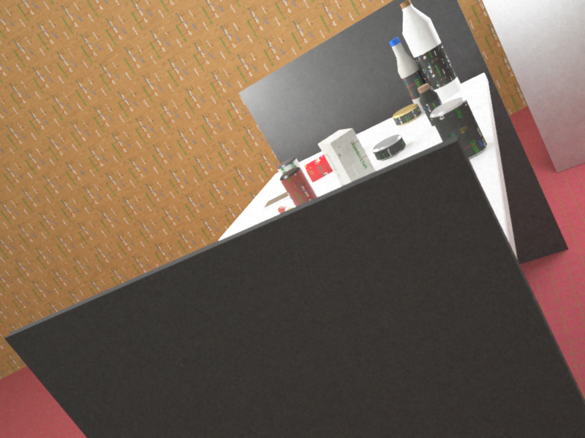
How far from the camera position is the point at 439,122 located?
1011 millimetres

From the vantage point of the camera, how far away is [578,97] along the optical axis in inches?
91.36

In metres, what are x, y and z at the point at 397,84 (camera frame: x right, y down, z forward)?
(0.369, -0.474, 1.831)

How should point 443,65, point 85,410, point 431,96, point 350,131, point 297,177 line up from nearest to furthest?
1. point 85,410
2. point 297,177
3. point 350,131
4. point 431,96
5. point 443,65

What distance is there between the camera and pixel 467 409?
0.697 m

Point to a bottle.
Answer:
(429,52)

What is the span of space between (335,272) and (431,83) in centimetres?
111.1

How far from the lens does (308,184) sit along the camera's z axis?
1143 mm

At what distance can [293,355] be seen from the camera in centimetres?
74.5

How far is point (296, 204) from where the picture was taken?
114.9cm

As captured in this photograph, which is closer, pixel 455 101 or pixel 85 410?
pixel 85 410

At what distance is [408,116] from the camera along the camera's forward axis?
1564 millimetres

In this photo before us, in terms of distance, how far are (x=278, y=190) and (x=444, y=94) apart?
0.594 metres

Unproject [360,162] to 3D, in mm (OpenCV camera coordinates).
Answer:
(162, -136, 1251)

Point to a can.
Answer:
[389,147]

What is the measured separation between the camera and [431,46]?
1541 mm

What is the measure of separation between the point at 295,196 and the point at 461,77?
94.4 cm

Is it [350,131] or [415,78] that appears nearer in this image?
[350,131]

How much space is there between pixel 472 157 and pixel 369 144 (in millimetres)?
609
